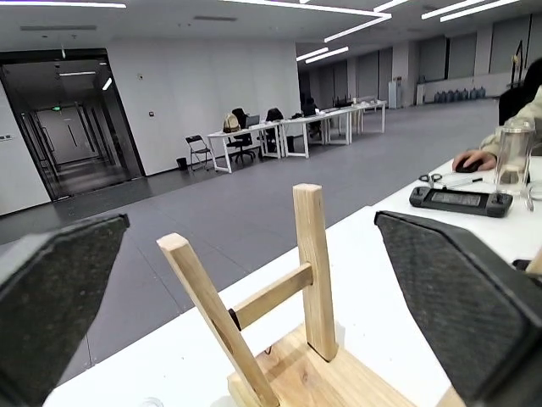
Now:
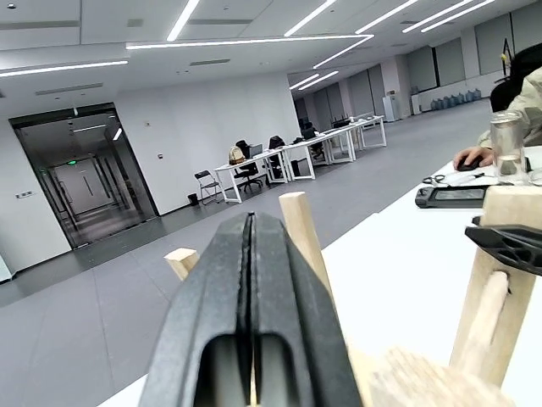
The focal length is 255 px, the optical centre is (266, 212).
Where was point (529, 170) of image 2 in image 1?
[529, 181]
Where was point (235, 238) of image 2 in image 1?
moved
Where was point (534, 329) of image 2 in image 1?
hidden
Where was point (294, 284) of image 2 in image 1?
on the gripper
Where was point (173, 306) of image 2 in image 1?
on the gripper
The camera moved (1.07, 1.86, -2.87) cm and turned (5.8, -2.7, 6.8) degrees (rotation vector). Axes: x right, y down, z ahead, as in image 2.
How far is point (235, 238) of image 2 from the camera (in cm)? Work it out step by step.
Same point in image 1: it moved, so can't triangulate
Estimated depth ≈ 7.3 cm
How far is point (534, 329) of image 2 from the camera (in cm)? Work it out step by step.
Same point in image 1: hidden, so can't triangulate
Estimated depth ≈ 34.0 cm
